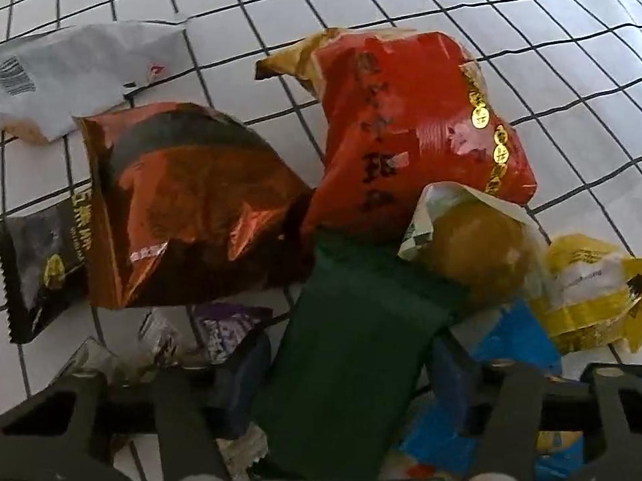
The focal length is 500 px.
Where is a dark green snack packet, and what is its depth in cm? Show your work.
Pixel: (328, 407)
Edge pixels: (282, 343), (412, 391)
Size in pixels = sqrt((412 - 282)**2 + (391 - 343)**2) = 139 px
Real size ~ 4.2 cm
Depth = focal length * real size / size in pixels = 500 * 4.2 / 139 = 15.1 cm
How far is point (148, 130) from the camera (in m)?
0.144
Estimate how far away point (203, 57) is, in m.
0.254
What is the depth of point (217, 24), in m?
0.268
